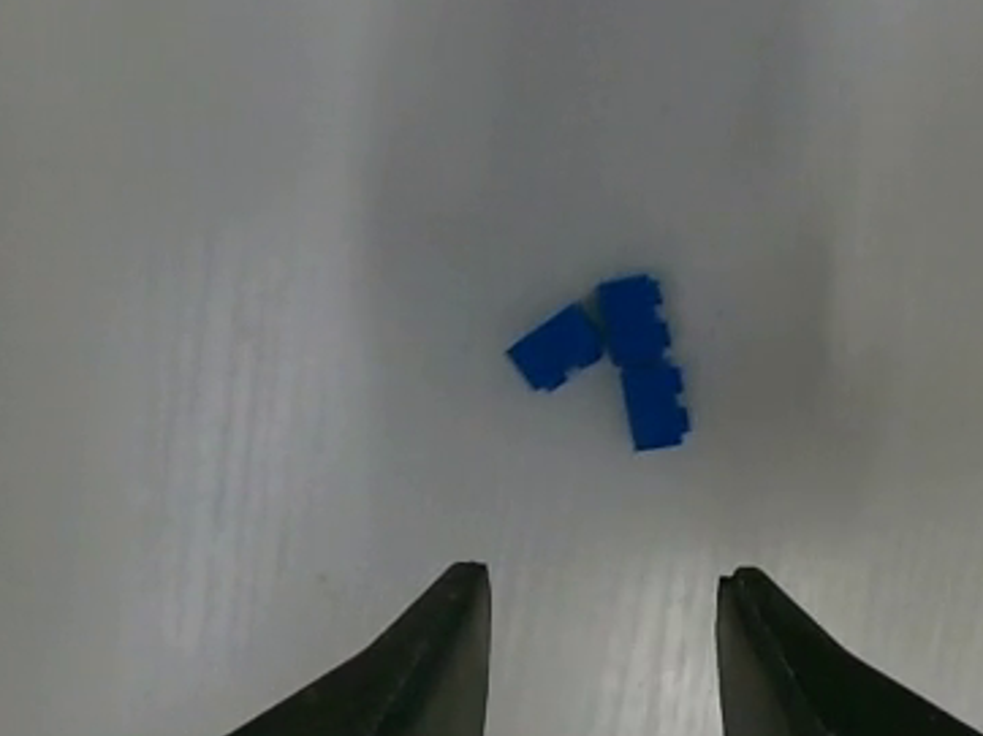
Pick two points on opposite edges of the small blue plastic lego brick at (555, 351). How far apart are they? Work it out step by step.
Physical size ≈ 1.6 cm
Endpoints: (523, 373), (593, 326)
Size in pixels = sqrt((593 - 523)^2 + (373 - 326)^2) = 84 px
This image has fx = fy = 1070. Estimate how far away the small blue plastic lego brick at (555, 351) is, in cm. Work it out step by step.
Depth = focal length * physical size / size in pixels = 1070 * 1.6 / 84 = 20.4 cm
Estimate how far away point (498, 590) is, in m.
0.217
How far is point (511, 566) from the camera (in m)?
0.216
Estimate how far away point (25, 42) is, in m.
0.198
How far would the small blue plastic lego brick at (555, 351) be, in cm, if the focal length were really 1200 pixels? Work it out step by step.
Depth = focal length * physical size / size in pixels = 1200 * 1.6 / 84 = 22.9 cm
